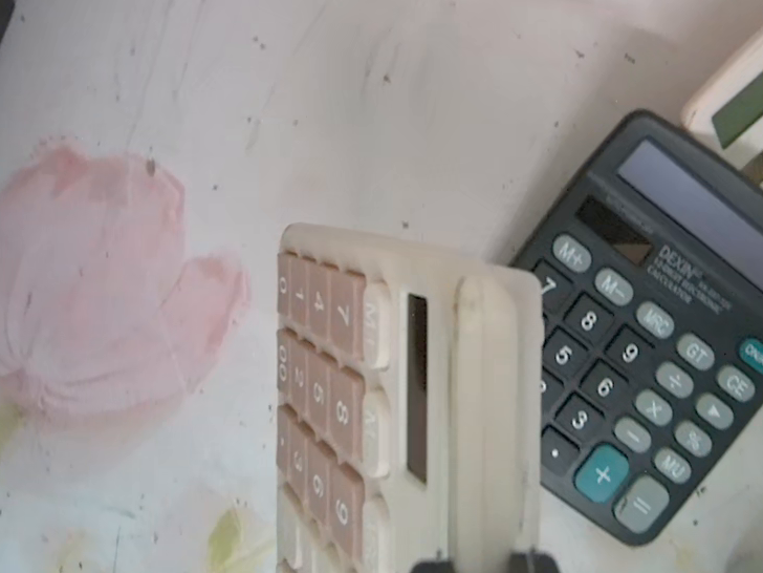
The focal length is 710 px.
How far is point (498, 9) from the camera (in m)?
0.304
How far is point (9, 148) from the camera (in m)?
0.289
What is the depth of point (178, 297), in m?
0.297
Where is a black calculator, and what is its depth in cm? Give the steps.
Pixel: (693, 288)
Edge pixels: (535, 232), (748, 421)
Apparent size = sqrt((748 - 535)^2 + (421 - 232)^2) = 285 px
Real size: about 11.8 cm
Depth = focal length * real size / apparent size = 710 * 11.8 / 285 = 29.4 cm
